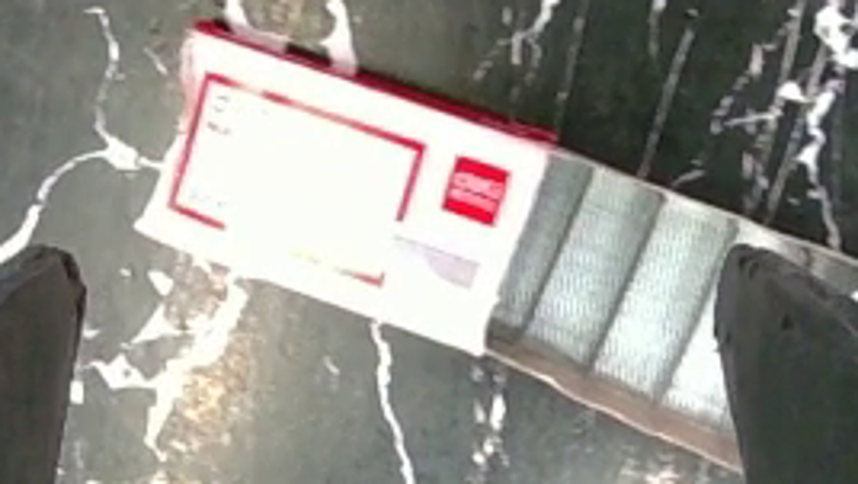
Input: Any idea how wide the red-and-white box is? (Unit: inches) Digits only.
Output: 1.5
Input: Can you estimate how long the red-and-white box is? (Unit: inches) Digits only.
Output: 2.5
